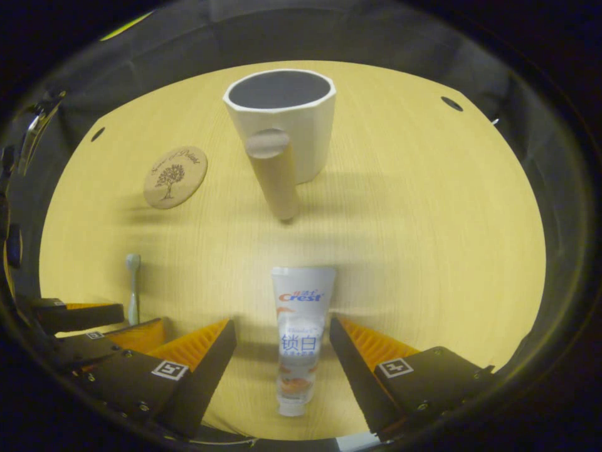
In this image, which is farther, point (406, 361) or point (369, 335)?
point (369, 335)

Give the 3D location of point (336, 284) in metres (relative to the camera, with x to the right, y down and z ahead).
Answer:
(0.029, 0.053, 0.155)

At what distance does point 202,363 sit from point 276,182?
11.8cm

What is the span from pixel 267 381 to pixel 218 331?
81mm

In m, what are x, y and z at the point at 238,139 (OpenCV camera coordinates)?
(-0.070, -0.115, 0.206)

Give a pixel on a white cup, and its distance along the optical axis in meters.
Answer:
[283,122], 0.104 meters

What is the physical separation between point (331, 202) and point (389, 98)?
24.4 centimetres

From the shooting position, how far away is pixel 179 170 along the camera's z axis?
0.627 ft

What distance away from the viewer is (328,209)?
176 millimetres

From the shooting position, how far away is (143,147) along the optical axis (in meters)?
0.212

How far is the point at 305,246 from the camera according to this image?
166 mm

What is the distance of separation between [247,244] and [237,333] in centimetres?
8.9

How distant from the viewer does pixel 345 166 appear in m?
0.190

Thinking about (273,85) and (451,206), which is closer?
(273,85)

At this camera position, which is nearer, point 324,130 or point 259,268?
point 324,130

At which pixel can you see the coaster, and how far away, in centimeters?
[175, 177], 18.8 centimeters

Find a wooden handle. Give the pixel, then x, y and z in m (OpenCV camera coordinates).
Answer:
(274, 173), at (-0.013, -0.029, 0.094)

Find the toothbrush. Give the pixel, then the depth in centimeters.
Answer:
[133, 285], 14.6 centimeters

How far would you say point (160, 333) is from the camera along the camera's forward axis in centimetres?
12.0

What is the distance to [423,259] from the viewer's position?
15.9 cm

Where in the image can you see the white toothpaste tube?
[298,333]

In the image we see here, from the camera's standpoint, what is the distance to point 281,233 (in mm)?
170
